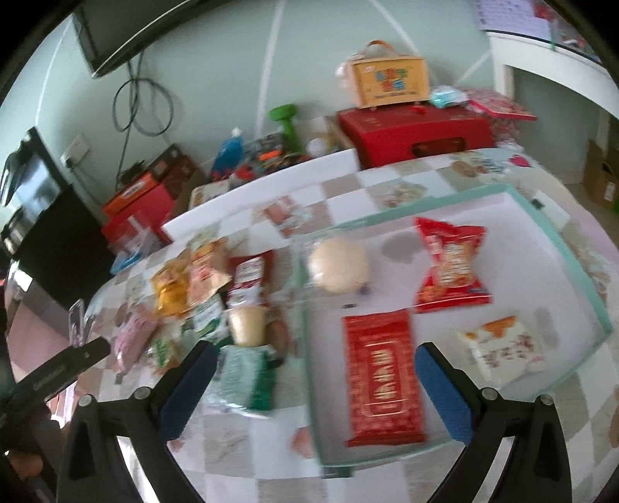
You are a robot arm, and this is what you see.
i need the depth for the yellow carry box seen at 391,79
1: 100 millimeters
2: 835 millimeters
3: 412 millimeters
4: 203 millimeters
3

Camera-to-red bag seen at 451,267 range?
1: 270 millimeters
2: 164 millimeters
2

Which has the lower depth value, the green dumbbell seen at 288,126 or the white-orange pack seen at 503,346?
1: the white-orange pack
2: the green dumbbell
1

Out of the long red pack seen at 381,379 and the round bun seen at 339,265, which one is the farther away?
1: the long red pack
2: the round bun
2

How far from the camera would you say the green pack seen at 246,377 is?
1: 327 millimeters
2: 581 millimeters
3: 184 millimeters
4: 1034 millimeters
3

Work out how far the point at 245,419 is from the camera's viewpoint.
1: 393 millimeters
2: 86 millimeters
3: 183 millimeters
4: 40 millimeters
3

